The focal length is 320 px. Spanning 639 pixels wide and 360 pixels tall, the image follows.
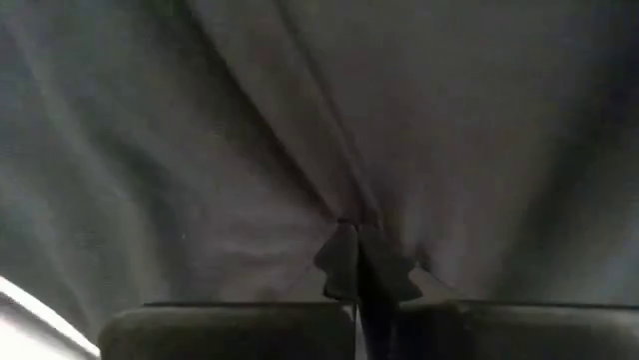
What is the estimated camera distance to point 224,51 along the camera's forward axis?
0.320 feet

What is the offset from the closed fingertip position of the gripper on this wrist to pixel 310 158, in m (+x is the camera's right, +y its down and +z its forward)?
(-0.014, -0.026, 0.000)

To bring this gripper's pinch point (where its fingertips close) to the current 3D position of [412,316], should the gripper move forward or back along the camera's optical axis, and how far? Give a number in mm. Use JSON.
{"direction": "back", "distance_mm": 55}

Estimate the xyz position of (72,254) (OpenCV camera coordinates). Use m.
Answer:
(-0.105, 0.031, 0.135)

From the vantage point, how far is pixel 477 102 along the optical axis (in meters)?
0.103

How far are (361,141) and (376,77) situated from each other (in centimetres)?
2.1

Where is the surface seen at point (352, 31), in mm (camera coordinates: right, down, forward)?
(10, -44, 94)

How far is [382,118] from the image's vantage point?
0.105 m

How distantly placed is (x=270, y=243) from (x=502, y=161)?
0.293ft

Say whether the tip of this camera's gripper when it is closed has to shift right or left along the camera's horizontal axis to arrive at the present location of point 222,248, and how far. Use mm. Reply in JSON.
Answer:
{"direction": "left", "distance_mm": 50}

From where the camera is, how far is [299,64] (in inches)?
3.87

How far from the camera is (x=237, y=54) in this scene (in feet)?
0.321

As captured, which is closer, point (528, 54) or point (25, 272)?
point (528, 54)

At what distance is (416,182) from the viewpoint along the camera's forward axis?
0.369 feet

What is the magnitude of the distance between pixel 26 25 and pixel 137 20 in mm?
35

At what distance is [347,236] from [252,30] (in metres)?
0.066

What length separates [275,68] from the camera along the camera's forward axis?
9.9 cm

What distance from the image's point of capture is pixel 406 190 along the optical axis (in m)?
0.113

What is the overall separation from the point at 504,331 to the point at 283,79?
3.45 inches

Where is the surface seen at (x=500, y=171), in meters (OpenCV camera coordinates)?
(0.063, -0.004, 0.112)

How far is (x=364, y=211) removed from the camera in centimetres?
11.4

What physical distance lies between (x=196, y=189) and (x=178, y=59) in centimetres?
4.4

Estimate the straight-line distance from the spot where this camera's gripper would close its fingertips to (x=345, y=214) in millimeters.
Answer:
9
